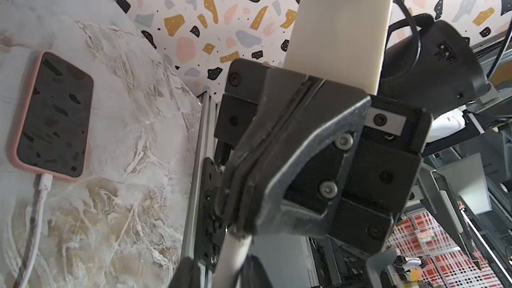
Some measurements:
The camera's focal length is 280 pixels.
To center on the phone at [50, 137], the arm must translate left.
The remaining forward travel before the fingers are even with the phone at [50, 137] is 0.197 meters.
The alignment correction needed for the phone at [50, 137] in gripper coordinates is 0.185 meters left and 0.072 meters down.
